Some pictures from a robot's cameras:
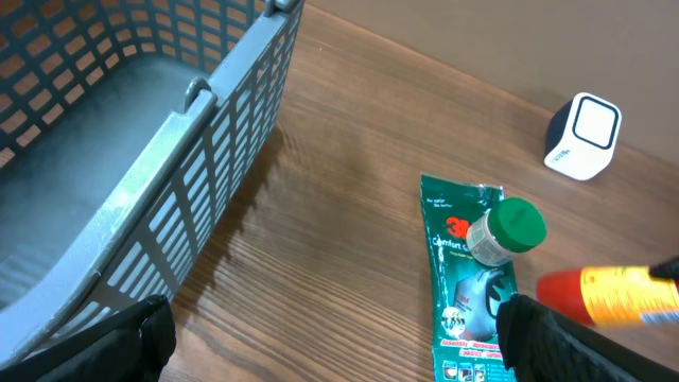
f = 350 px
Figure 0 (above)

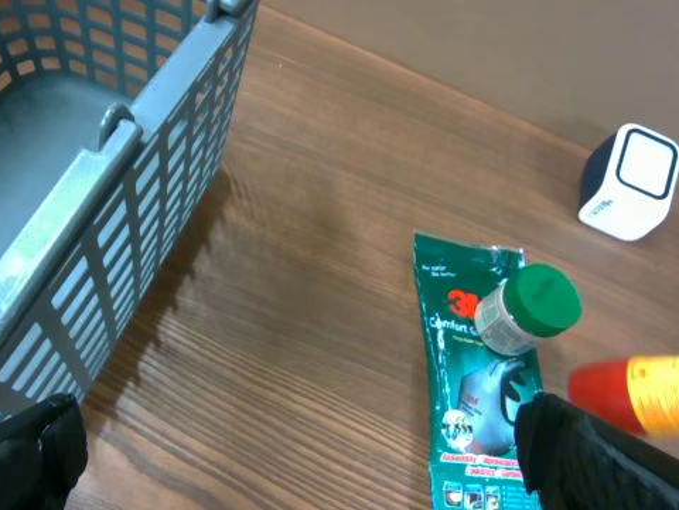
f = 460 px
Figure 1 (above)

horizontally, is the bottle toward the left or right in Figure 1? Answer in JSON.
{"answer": "right"}

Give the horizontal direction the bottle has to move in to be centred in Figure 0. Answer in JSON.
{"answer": "left"}

